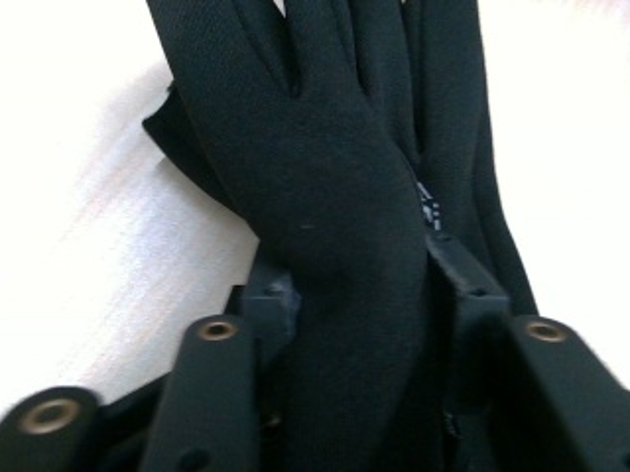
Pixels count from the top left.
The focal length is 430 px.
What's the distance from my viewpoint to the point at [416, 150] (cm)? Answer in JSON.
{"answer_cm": 11.3}
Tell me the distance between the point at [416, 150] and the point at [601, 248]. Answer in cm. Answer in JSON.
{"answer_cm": 7.4}
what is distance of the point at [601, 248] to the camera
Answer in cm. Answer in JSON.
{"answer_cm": 13.6}
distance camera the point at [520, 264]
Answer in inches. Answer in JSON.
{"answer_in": 4.6}
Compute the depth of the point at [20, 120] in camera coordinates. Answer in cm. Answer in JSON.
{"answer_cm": 11.8}
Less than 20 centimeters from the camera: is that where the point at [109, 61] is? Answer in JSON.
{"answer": true}
